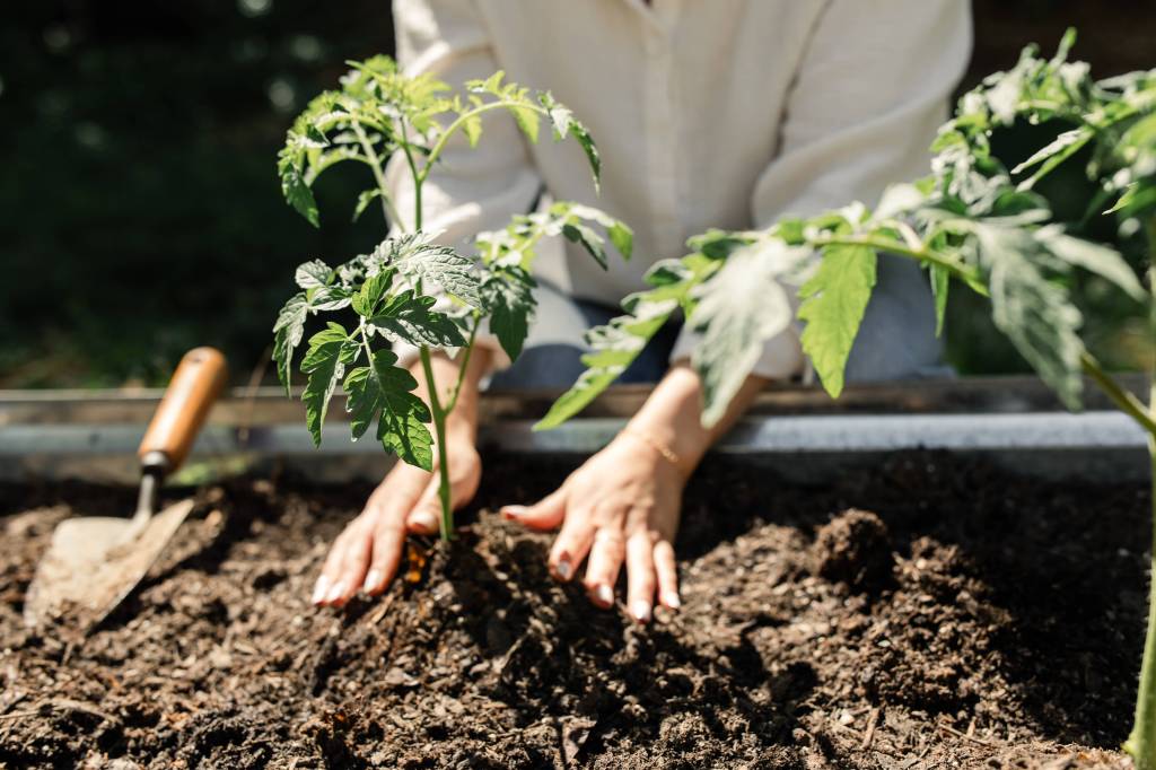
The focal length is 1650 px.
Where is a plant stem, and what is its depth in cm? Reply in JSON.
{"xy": [428, 369], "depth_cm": 121.4}
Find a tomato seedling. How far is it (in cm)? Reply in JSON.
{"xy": [412, 257], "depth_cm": 110.9}
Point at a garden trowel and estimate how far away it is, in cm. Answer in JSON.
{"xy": [140, 537], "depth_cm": 140.4}
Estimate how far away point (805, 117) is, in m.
1.555
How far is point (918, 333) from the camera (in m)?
1.567
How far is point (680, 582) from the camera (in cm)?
129.3
